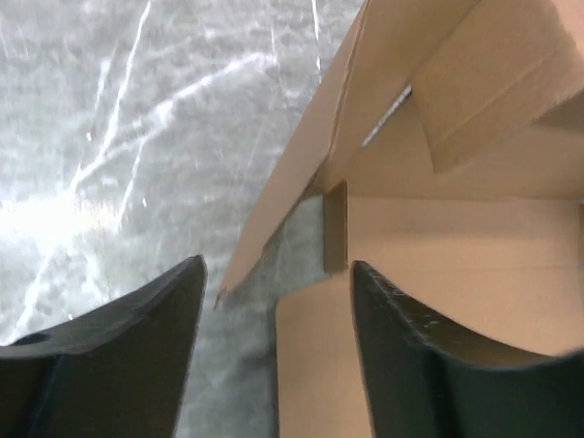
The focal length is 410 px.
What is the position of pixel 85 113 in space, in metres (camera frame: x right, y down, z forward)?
(-0.124, -0.063, 0.241)

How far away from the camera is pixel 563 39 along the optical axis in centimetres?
11.8

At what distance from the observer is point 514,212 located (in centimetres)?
34.9

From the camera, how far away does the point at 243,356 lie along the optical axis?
25.7 cm

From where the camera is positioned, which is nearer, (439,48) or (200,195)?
(439,48)

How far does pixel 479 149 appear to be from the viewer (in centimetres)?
14.1

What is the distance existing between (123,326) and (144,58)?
0.731ft

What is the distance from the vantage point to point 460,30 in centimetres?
15.0

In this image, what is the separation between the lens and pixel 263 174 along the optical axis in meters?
0.277

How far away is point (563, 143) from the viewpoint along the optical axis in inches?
10.21

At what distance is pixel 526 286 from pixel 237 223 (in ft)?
0.833

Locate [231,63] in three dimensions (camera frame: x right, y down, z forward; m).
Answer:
(-0.042, -0.107, 0.279)

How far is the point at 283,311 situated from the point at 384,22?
0.621ft

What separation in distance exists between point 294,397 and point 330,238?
0.106 meters

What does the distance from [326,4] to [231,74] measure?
0.338ft

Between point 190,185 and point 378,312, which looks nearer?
point 378,312

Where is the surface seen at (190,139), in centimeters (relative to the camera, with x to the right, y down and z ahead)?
(-6.6, -5.2, 26.2)

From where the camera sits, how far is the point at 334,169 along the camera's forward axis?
9.80 inches

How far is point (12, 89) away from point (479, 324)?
1.175 ft

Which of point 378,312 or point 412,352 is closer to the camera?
point 412,352

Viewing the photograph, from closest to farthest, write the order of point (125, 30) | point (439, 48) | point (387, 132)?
point (439, 48), point (387, 132), point (125, 30)

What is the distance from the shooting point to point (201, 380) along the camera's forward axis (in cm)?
24.6

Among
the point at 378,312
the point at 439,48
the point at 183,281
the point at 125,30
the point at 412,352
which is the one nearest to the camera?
the point at 412,352
